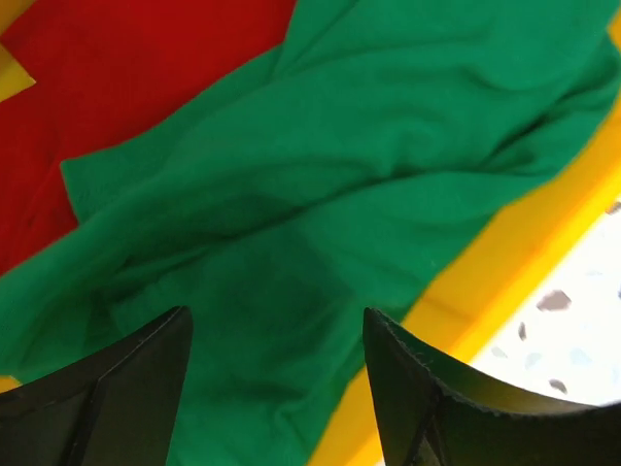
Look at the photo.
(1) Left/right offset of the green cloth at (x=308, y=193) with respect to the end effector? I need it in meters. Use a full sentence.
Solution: Measured sideways from the fingers, the position of the green cloth at (x=308, y=193) is 0.013m right.
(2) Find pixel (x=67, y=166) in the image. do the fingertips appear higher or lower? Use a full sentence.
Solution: In the image, the fingertips appear lower than pixel (x=67, y=166).
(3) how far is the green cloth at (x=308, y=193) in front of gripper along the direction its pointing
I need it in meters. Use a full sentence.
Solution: In the gripper's forward direction, the gap from the tips to the green cloth at (x=308, y=193) measures 0.050m.
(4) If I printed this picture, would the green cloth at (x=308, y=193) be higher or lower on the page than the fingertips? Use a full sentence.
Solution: In the picture, the green cloth at (x=308, y=193) appears higher than the fingertips.
